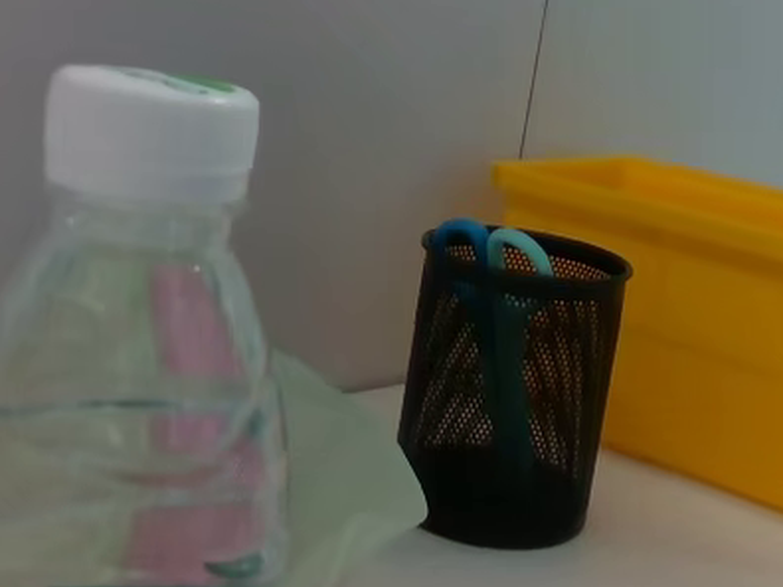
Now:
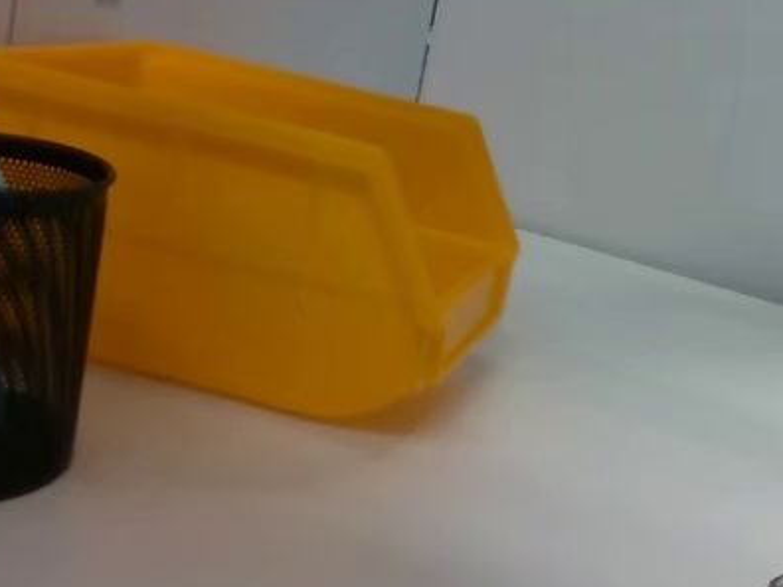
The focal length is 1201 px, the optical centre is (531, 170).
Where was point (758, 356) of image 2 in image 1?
out of view
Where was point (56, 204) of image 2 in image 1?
[588, 292]
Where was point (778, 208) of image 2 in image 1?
out of view
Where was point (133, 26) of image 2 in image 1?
[616, 144]
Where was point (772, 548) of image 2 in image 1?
out of view
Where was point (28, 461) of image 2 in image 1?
[554, 518]
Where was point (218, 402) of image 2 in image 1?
[700, 488]
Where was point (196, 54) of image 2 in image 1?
[672, 168]
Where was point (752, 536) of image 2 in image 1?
out of view
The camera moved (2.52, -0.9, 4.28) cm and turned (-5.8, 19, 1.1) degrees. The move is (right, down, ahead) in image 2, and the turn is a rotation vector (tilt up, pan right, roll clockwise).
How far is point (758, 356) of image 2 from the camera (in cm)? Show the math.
In image 1: out of view, so can't triangulate
Depth by eye ≈ 70.6 cm
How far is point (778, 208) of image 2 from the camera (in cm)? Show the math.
In image 1: out of view, so can't triangulate
Depth by eye ≈ 85.0 cm
